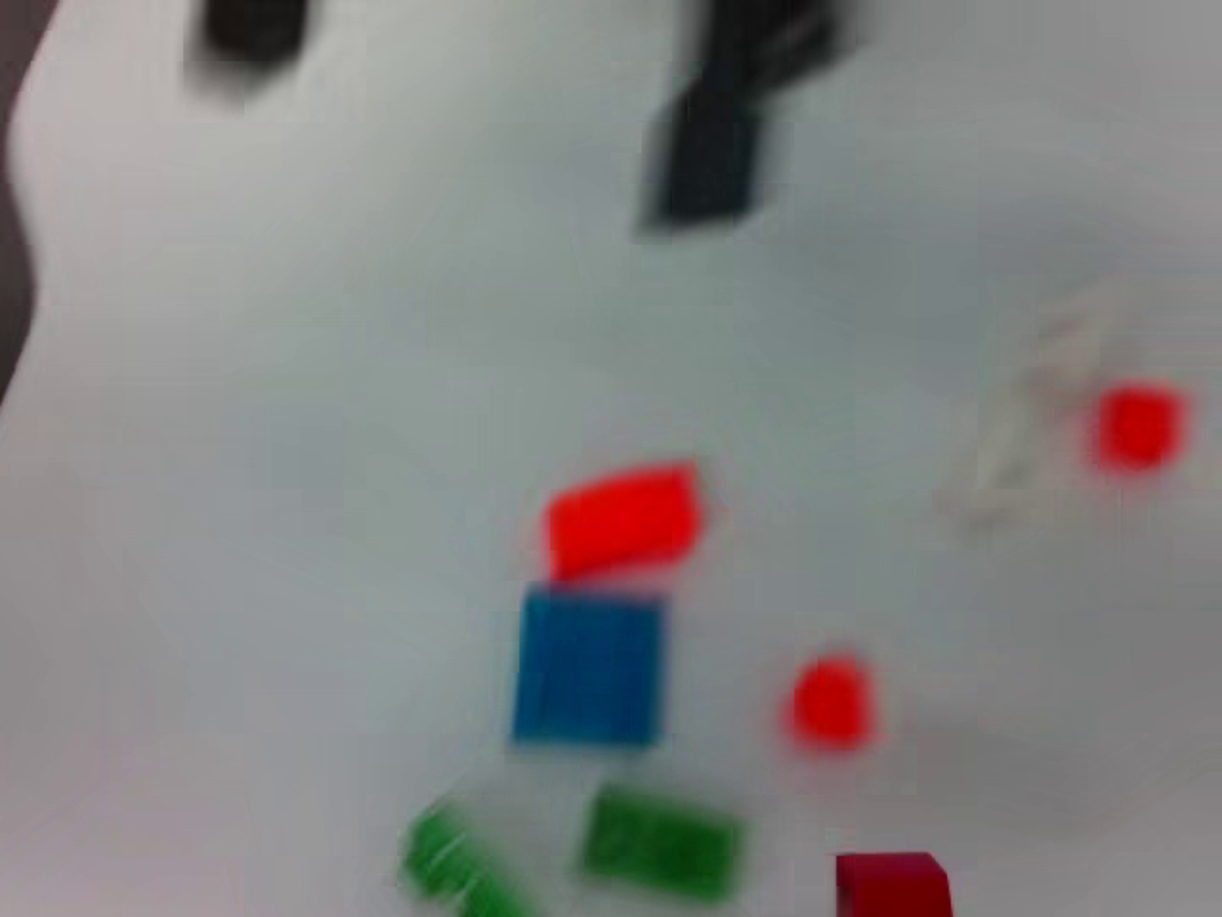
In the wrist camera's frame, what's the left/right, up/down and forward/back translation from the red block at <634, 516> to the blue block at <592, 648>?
Left: 10 mm, down: 29 mm, back: 13 mm
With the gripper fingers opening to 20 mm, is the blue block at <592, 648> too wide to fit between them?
Yes
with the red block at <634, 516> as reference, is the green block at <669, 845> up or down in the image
Down
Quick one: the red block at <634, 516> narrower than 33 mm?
Yes
